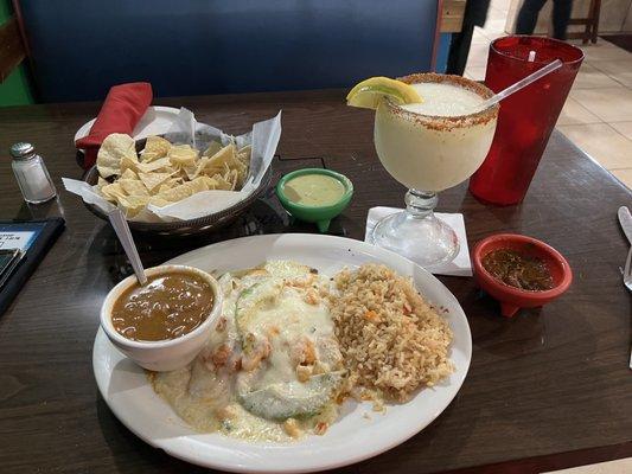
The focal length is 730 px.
Along the depth axis, the spot at (289, 132) lies beyond the chip basket at (190, 223) by two hundred sixty-nine millimetres.
The distance from the camera to the spot at (69, 279) is seven hundred sixty-five millimetres.
The distance from the camera to the spot at (6, 280) is seven hundred forty-seven millimetres.
